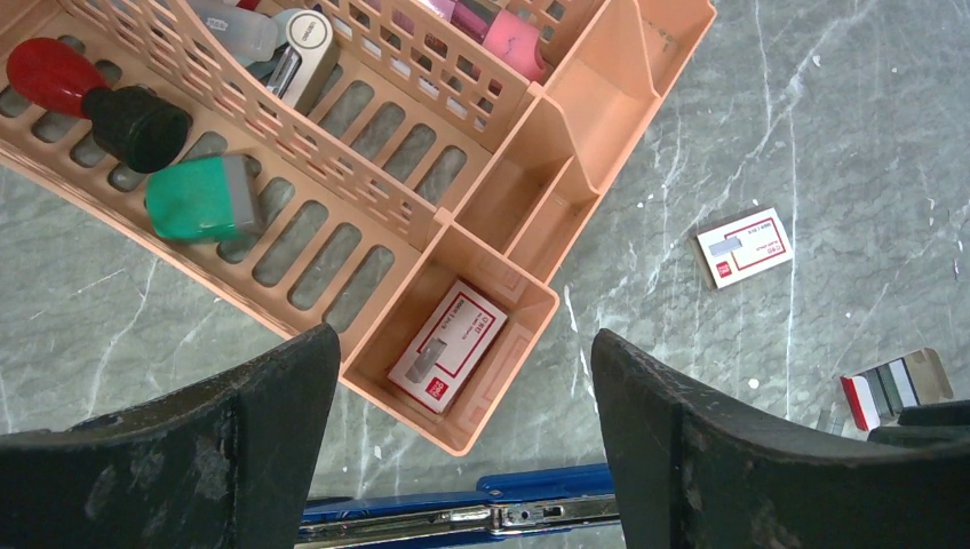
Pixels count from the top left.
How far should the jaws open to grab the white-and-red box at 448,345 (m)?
roughly 0.037 m

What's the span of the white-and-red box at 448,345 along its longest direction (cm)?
roughly 7.1 cm

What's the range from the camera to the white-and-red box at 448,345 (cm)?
roughly 28.3 cm

